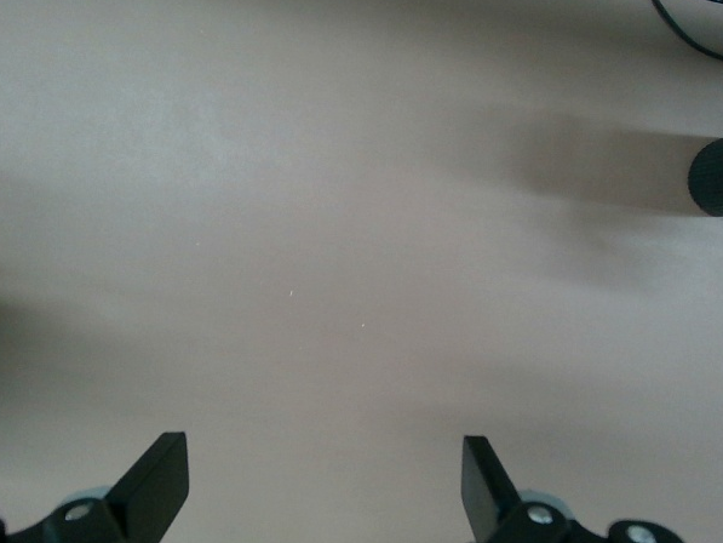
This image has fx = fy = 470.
### what is distance of pixel (540, 275) to the camera
No need to be exact.
approx. 583 mm

### what is distance of pixel (19, 259) to the camera
No need to be exact.
approx. 579 mm

### what is distance of pixel (654, 101) to the camera
No need to be exact.
approx. 565 mm

### what is distance of pixel (538, 481) to the camera
No need to be exact.
approx. 605 mm

